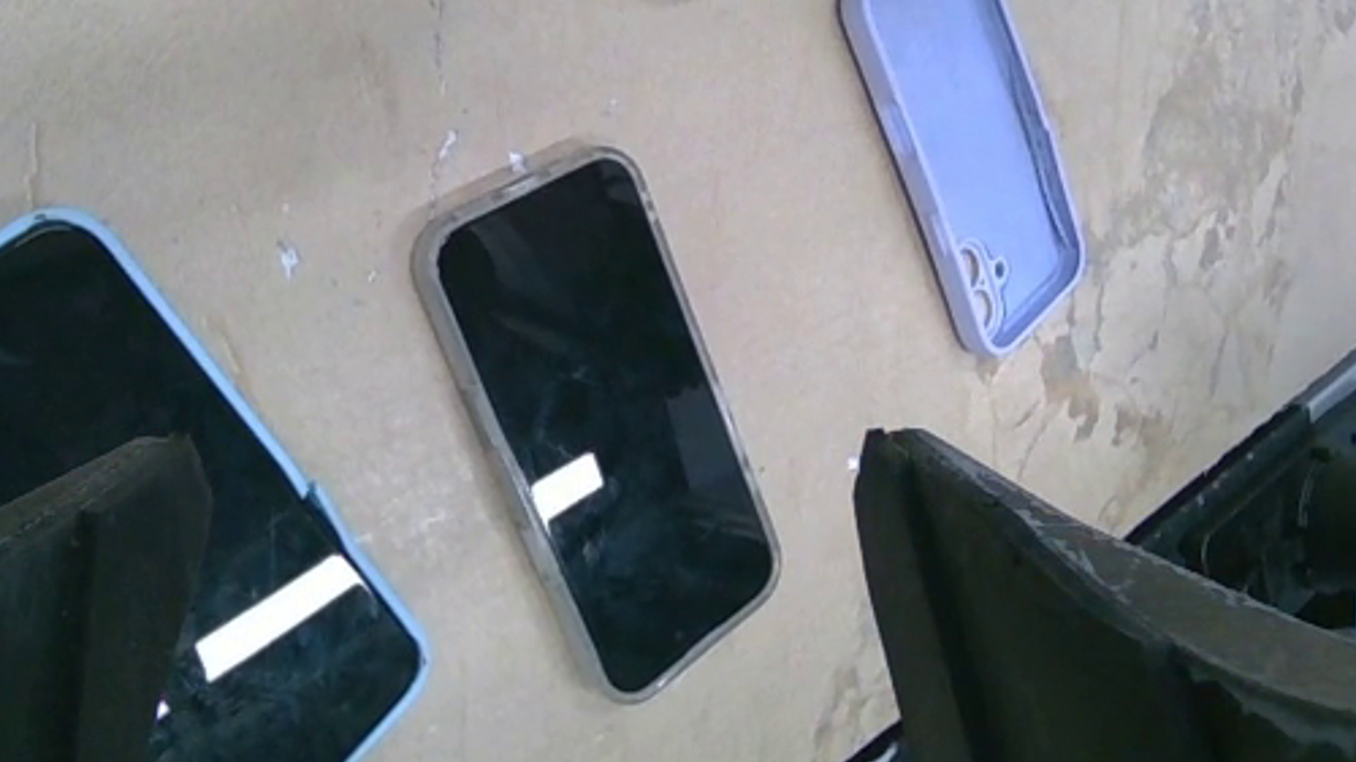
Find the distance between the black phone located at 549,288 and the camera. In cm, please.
32.1
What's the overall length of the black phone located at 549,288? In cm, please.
15.2
